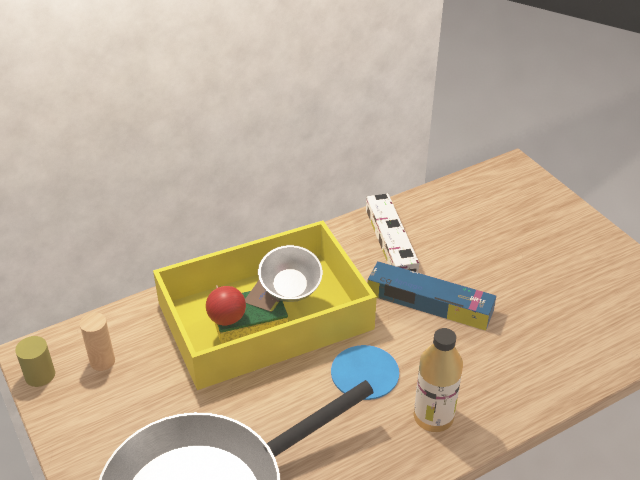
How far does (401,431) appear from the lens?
127.4 centimetres

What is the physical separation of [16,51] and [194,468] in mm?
738

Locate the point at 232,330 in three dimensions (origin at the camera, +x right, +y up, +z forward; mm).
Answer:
(-136, -141, 1375)

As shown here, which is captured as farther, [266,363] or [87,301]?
[87,301]

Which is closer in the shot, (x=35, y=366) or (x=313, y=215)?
(x=35, y=366)

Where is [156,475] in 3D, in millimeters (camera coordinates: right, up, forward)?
(-225, -324, 1214)

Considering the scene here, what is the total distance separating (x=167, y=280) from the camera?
1.431 m

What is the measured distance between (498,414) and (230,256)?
496 millimetres

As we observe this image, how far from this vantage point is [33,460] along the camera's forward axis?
6.727 ft

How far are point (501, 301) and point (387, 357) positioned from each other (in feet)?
0.766

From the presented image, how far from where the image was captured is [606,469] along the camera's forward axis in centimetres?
221.7

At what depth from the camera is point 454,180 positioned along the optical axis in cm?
171.1

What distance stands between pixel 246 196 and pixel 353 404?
0.769 meters

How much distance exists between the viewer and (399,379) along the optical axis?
134.5 cm

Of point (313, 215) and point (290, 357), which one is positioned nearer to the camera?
point (290, 357)

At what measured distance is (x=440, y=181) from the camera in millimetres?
1708

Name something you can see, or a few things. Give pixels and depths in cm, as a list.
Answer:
- bowl (290, 273): 142.9 cm

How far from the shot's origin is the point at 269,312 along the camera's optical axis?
1.394 m
